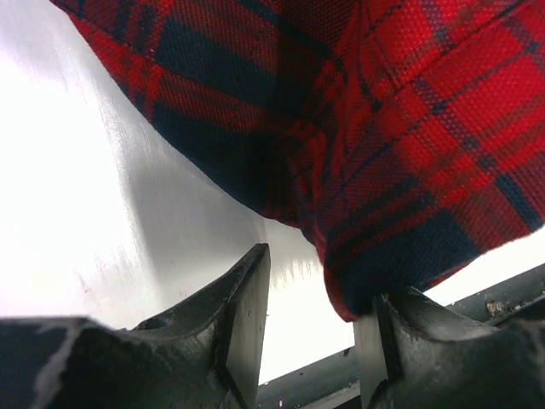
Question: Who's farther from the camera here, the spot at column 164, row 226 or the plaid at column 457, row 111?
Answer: The spot at column 164, row 226 sits farther back.

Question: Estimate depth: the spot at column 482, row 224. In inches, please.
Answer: I'd estimate 3.4 in.

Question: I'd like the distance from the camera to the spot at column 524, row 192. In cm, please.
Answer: Approximately 8.2 cm.

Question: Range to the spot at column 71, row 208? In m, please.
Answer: Its depth is about 0.129 m.

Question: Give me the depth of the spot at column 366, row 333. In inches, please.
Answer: 3.7 in from the camera.

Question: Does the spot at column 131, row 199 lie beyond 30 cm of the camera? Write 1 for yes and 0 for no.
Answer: 0

